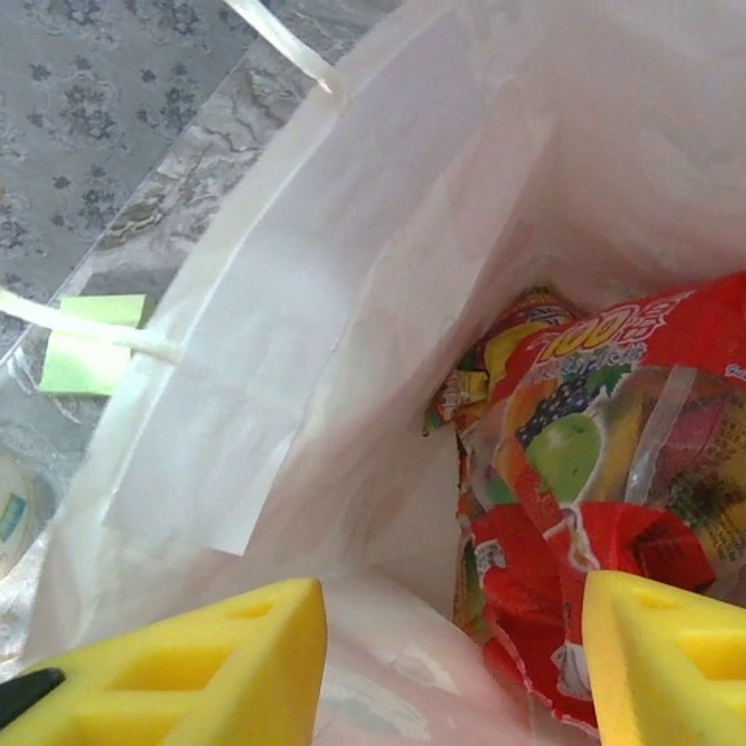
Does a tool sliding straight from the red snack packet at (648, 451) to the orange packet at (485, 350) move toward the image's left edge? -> yes
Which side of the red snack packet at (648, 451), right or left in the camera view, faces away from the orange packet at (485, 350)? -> right
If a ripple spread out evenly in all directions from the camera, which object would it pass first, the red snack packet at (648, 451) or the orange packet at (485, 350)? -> the red snack packet
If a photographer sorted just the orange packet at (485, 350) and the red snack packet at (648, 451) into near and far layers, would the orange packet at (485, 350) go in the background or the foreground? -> the background
